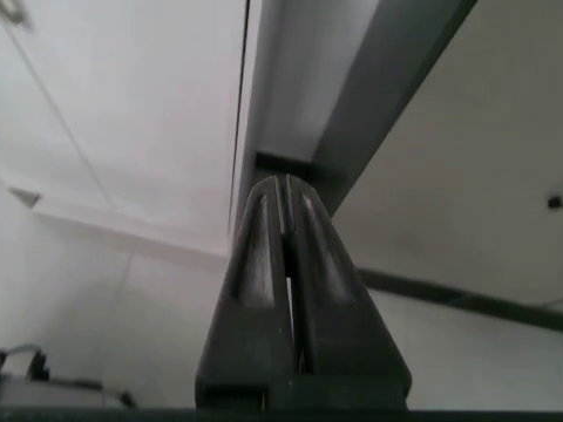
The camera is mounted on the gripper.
the point at x=70, y=292 / the point at x=74, y=246 distance (mm): 122
the point at x=74, y=246 depth (from camera) (mm): 996
depth reading for the point at x=194, y=284 (mm): 999
range to the point at x=29, y=238 (mm): 1002
the point at x=144, y=342 camera depth (mm): 931
straight-line distance the point at x=144, y=342 to the point at x=208, y=281 (mm): 216
lens-to-point at x=177, y=354 distance (mm): 927
